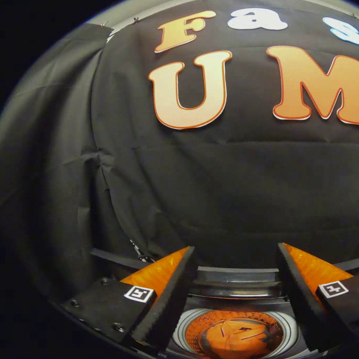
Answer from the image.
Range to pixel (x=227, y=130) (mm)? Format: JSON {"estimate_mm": 514}
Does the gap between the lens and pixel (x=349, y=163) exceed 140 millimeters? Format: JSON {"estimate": true}
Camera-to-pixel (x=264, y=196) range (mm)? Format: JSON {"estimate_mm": 532}
